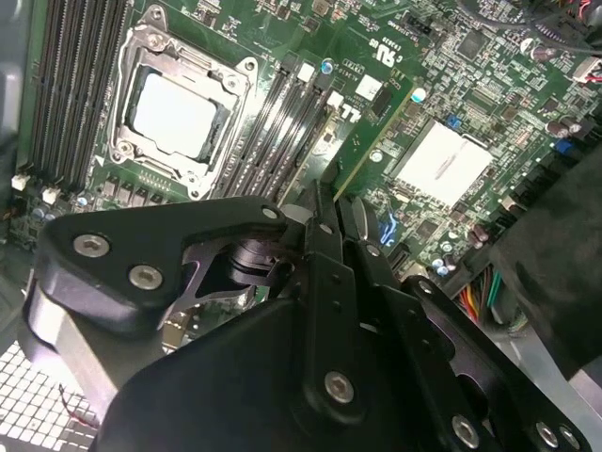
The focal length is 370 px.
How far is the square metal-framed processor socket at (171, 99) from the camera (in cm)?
21.1
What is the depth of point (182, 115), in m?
0.222
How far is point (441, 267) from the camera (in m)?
0.270
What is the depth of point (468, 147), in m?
0.221
